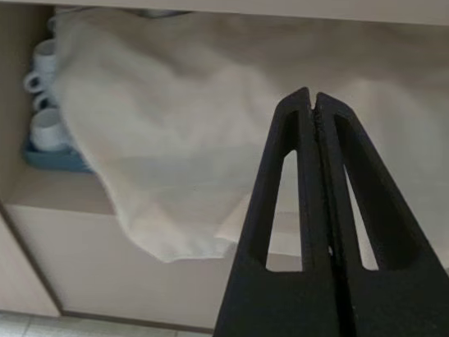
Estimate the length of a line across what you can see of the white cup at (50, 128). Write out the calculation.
True size ≈ 7.2 cm
Edge pixels: (50, 108), (50, 151)
Apparent size = 151 - 108 = 43 px
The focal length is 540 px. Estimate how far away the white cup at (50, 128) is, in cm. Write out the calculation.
Distance from the camera = focal length · true size / apparent size = 540 · 7.2 / 43 = 90.4 cm
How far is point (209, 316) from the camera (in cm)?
105.2
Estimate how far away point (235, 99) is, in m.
0.79
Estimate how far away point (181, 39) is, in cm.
84.8
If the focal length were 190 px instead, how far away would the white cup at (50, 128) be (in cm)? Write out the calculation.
Distance from the camera = focal length · true size / apparent size = 190 · 7.2 / 43 = 31.8 cm
